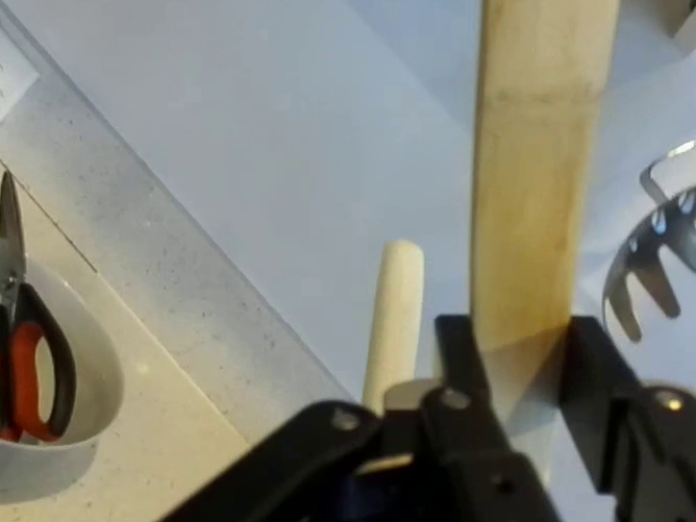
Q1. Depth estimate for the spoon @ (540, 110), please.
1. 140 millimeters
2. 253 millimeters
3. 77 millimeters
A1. 1

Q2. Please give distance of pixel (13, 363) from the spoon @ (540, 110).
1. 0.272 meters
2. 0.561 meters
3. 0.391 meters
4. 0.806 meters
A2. 3

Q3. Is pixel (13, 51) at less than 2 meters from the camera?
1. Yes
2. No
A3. 1

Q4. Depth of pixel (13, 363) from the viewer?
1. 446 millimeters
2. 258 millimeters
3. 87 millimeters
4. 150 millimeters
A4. 1

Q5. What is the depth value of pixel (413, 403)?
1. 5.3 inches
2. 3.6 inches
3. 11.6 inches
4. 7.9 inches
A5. 1

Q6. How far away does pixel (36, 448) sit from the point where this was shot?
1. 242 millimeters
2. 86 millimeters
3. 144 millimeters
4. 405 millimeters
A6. 4

